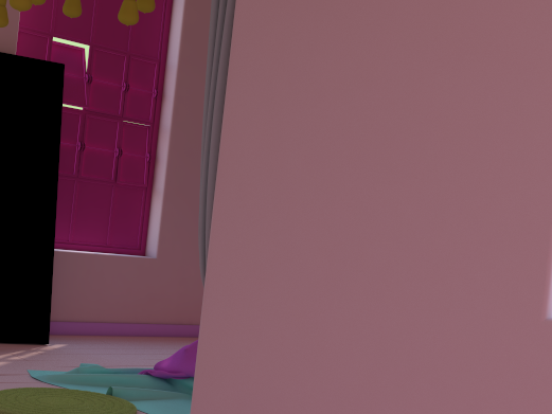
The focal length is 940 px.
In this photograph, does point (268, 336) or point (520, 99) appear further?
point (268, 336)

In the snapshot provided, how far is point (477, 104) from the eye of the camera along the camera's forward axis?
2.46 metres

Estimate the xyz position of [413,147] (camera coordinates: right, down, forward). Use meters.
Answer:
(0.38, -0.16, 2.62)

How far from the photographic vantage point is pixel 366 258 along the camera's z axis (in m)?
2.72

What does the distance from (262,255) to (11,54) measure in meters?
4.94

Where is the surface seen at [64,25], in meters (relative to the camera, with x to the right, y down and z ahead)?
(-1.78, -1.52, 8.06)

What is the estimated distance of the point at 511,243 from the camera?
7.65ft

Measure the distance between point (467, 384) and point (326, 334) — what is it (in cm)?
55

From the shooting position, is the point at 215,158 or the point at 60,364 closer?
the point at 215,158

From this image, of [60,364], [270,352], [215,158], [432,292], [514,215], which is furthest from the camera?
[60,364]

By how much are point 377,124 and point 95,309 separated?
19.0 ft

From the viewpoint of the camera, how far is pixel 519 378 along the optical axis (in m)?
2.27

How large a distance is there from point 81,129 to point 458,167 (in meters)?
6.11

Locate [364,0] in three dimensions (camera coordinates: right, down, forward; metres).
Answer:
(0.27, -0.62, 2.84)

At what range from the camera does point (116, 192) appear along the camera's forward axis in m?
8.44

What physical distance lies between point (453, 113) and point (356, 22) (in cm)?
51

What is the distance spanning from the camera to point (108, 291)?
26.8ft

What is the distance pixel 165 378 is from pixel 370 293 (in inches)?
134

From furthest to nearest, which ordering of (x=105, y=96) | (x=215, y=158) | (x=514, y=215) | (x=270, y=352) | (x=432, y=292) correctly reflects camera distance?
(x=105, y=96) → (x=215, y=158) → (x=270, y=352) → (x=432, y=292) → (x=514, y=215)

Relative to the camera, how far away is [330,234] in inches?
112

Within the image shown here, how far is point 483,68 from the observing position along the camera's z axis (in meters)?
2.46

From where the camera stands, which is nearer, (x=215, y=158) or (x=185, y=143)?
(x=215, y=158)

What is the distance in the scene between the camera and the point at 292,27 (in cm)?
309
